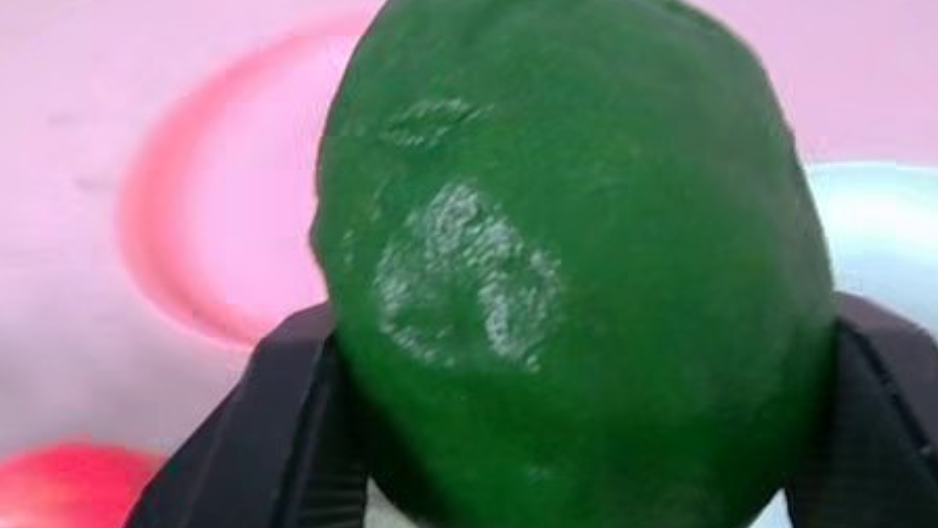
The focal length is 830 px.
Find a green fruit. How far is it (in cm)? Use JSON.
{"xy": [570, 239], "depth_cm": 6.8}
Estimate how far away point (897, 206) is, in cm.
27.1
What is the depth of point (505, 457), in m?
0.07
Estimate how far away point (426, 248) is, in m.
0.07
